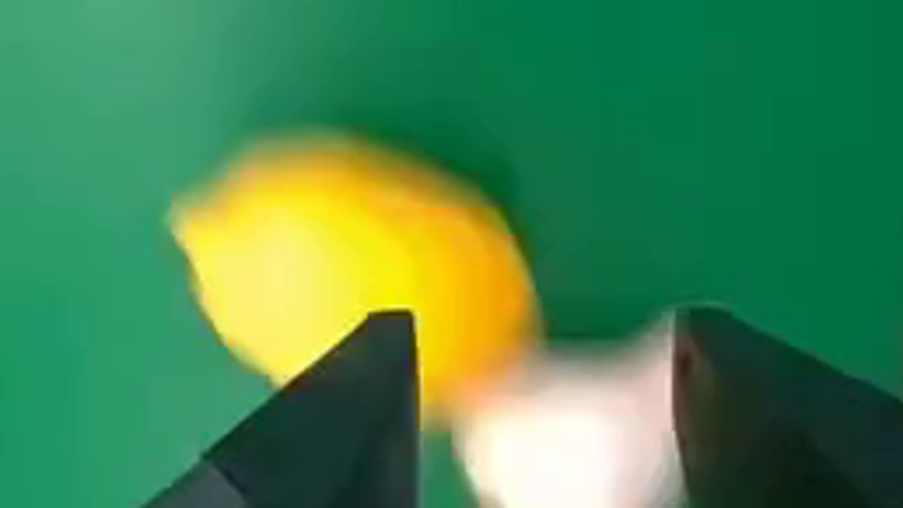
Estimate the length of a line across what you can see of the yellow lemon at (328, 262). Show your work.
Physical span ≈ 7.6 cm
Edges: (172, 228), (537, 309)
Span in pixels = √((537 − 172)² + (309 − 228)²) = 374 px
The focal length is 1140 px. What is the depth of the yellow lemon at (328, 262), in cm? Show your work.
Distance from the camera = focal length × physical span ÷ span in pixels = 1140 × 7.6 ÷ 374 = 23.2 cm
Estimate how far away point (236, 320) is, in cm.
22.4
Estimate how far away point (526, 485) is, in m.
0.235
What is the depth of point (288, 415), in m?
0.081
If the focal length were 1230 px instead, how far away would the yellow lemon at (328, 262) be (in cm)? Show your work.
Distance from the camera = focal length × physical span ÷ span in pixels = 1230 × 7.6 ÷ 374 = 25.0 cm
